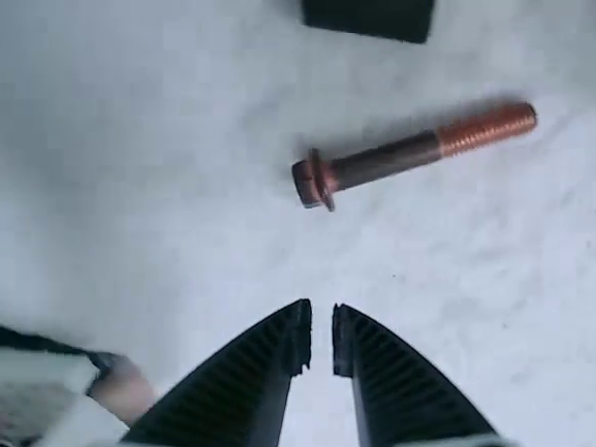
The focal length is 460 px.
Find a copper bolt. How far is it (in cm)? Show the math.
Pixel: (320, 178)
Edge pixels: (297, 190), (513, 103)
Apparent size = sqrt((513 - 297)^2 + (190 - 103)^2) = 233 px
Real size ≈ 7.2 cm
Distance from the camera = focal length * real size / apparent size = 460 * 7.2 / 233 = 14.2 cm
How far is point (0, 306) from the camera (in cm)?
18.4
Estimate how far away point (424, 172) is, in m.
0.156
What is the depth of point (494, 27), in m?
0.136
